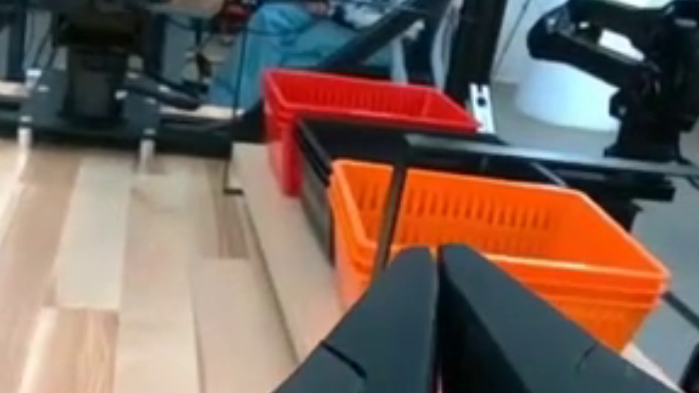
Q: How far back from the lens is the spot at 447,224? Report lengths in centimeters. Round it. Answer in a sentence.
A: Measured from the camera, the spot at 447,224 is 45 cm away.
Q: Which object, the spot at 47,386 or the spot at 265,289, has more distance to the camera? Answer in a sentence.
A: Checking the spot at 47,386 against the spot at 265,289, the farther from the camera turns out to be the spot at 265,289.
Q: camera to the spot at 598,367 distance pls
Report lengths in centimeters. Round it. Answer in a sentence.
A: The spot at 598,367 has a depth from the camera of 7 cm.
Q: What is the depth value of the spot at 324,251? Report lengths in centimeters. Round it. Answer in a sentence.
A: The spot at 324,251 appears at a camera distance of 50 cm.
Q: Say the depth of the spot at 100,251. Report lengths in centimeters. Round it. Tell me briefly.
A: The depth at the spot at 100,251 is 54 cm.
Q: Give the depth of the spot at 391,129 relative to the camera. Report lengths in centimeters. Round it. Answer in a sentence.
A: From the lens, the spot at 391,129 is about 53 cm away.
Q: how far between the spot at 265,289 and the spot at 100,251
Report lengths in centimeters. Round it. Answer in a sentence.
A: Between the spot at 265,289 and the spot at 100,251, the distance is 12 cm.
